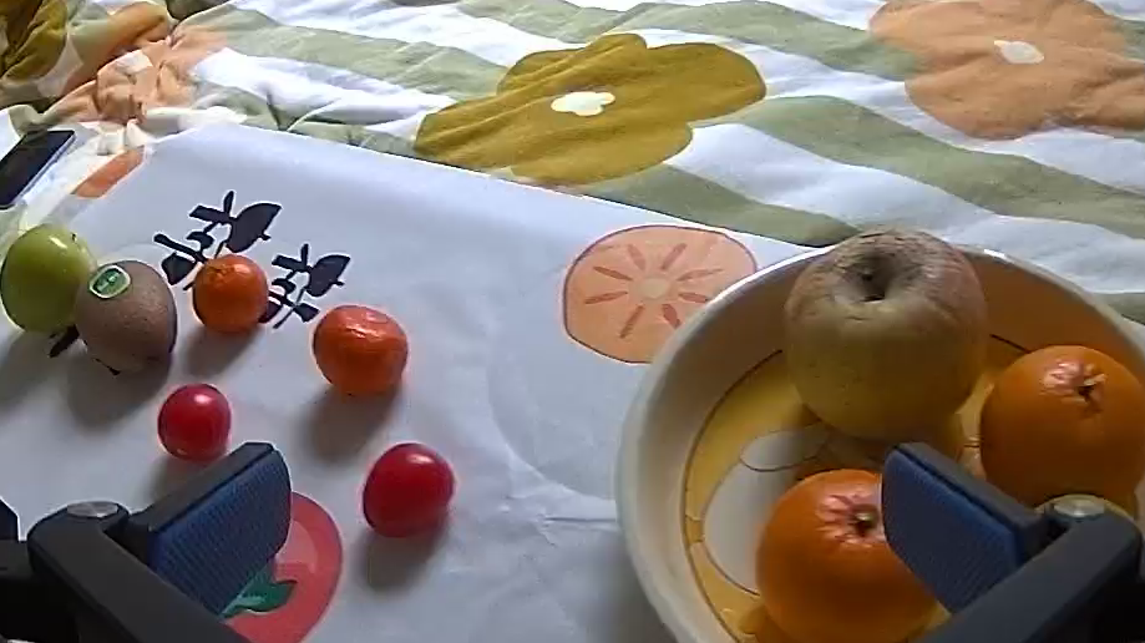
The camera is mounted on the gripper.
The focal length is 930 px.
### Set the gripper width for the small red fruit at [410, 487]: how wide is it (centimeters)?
3.1 centimeters

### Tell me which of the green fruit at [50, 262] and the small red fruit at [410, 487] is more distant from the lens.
the green fruit

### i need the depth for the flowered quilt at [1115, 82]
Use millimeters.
747 millimeters

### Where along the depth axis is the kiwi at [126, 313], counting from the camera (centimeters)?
38.5 centimeters

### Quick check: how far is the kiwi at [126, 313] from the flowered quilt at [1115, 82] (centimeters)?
80.6 centimeters

